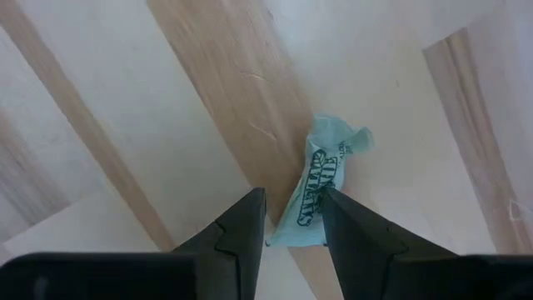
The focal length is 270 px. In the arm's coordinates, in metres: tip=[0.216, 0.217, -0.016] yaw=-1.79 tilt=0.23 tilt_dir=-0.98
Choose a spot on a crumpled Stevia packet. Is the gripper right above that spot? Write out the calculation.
Crumpled Stevia packet: at (321, 180)
Spot straight below the gripper: (293, 198)
Gap right in the image ≈ 0.010 m
Gap up in the image ≈ 0.008 m
Image right, in the arm's axes = (cos(yaw), sin(yaw)) = (cos(-1.79), sin(-1.79)) = (-0.217, -0.976)
Image up, in the arm's axes = (-sin(yaw), cos(yaw)) = (0.976, -0.217)
Move = gap right * image right + gap up * image up = 0.010 * (-0.217, -0.976) + 0.008 * (0.976, -0.217) = (0.006, -0.011) m
New position = tip + move = (0.216, 0.217) + (0.006, -0.011) = (0.222, 0.206) m
Length of the move = sqrt(0.006^2 + (-0.011)^2) = 0.013 m
Lined up (within 0.02 m)? 0.013 < 0.02, so yes
